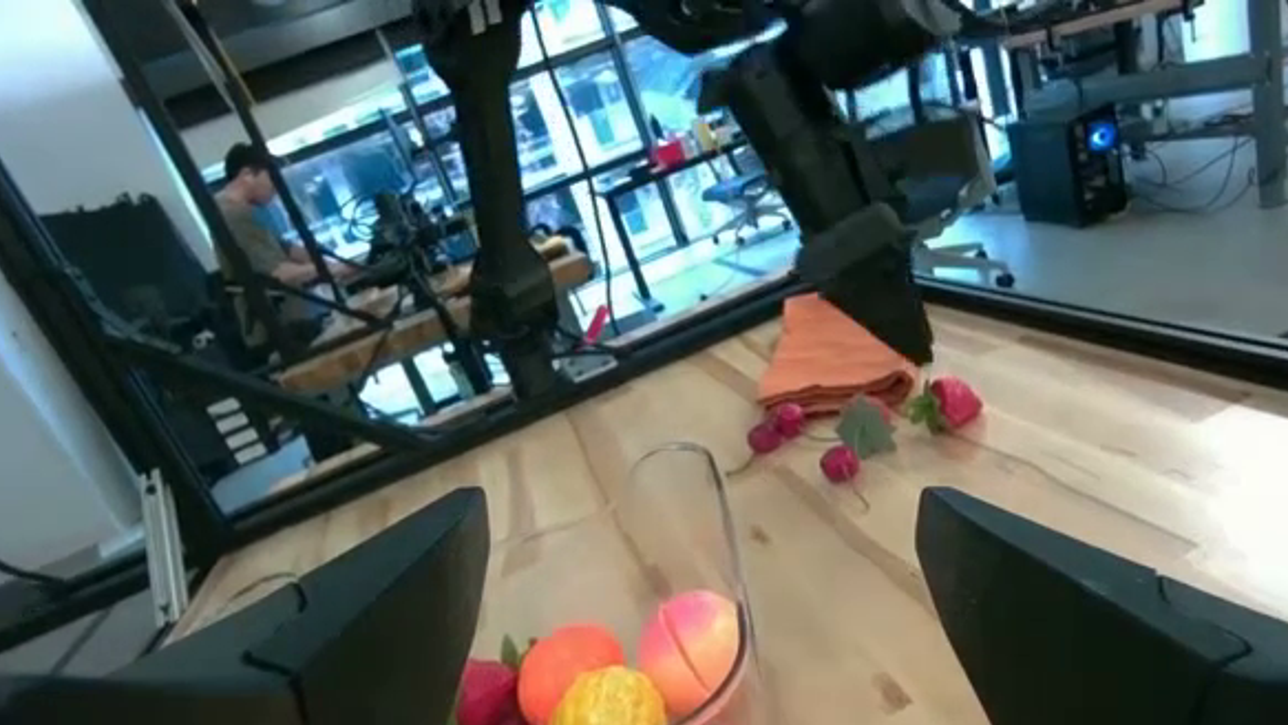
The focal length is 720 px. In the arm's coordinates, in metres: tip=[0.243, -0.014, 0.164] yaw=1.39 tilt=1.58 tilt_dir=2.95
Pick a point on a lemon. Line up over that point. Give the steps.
Lemon: at (604, 712)
Going straight down, the gripper lands: below the image
Error right in the image ≈ -0.079 m
Error up in the image ≈ 0.119 m
Image right, in the arm's axes = (cos(yaw), sin(yaw)) = (cos(1.39), sin(1.39)) = (0.180, 0.984)
Image up, in the arm's axes = (-sin(yaw), cos(yaw)) = (-0.984, 0.180)
Move = error right × image right + error up × image up = -0.079 × (0.180, 0.984) + 0.119 × (-0.984, 0.180) = (-0.131, -0.056) m
Goal = tip + move = (0.243, -0.014) + (-0.131, -0.056) = (0.112, -0.070) m
Distance to move = √((-0.131)² + (-0.056)²) = 0.142 m
Lined up to begin with (within 0.02 m)? 0.142 ≥ 0.02, so no
